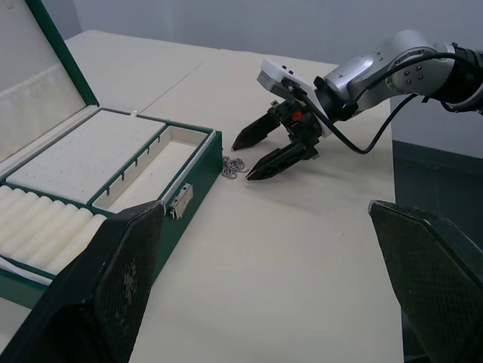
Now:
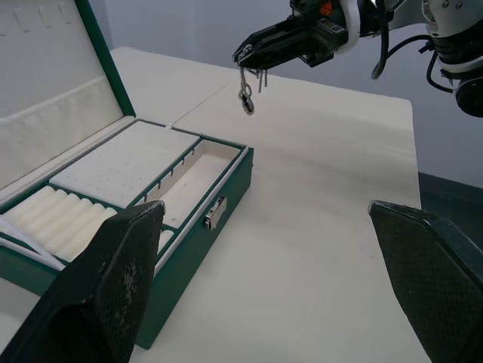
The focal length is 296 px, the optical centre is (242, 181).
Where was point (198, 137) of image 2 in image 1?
[163, 123]
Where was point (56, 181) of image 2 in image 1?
[14, 179]
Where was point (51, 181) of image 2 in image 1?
[8, 180]
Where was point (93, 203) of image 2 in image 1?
[52, 200]
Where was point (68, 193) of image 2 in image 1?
[26, 191]
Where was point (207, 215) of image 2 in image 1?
[171, 204]
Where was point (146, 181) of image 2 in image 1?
[108, 174]
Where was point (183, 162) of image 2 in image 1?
[148, 151]
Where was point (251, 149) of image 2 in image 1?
[219, 132]
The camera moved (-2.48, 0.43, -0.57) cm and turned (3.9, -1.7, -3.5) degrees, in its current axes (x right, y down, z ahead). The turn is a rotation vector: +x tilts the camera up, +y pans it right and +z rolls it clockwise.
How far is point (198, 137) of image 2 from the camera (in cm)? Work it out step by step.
Match in image 1: (163, 123)
Lens distortion: small
Corrected for the turn = (163, 123) rotated by (-3.9, 1.7, 3.5) degrees = (176, 140)
Shift in x = 176 − 198 = -22 px
Pixels from centre = 176 − 242 = -66 px
Depth = (focal length × move right − pixels from centre × move ahead) / shift = (296 × (-2.48) − (-66) × (-0.57)) / (-22) = (-734.08 − 37.62) / (-22) = -771.7 / (-22) = 35.1 cm
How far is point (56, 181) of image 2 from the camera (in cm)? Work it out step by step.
Match in image 1: (14, 179)
Lens distortion: too large to triangulate
Depth ≈ 28.2 cm
